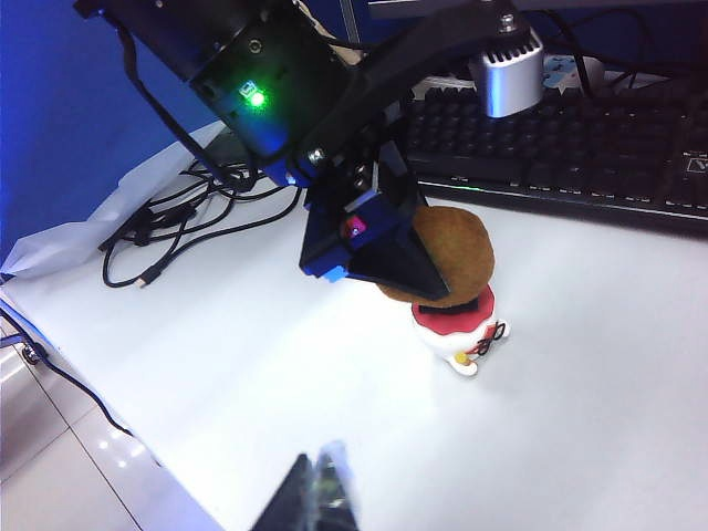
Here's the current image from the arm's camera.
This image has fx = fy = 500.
**Question:** What side-to-side motion aligns the claw with the brown fuzzy kiwi?
**Answer:** About 5.5 cm to the right, I think.

**Question:** What side-to-side motion aligns the claw with the black keyboard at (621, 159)?
**Answer:** About 19.9 cm to the right, I think.

**Question:** The brown fuzzy kiwi: still ahead of the fingertips after they advance 10 cm in the direction they face? Write 1 for yes and 0 for no.
**Answer:** 1

**Question:** In the direction the fingers point, how far is the black keyboard ahead of the jaws?
**Answer:** 30.9 cm from the fingertips.

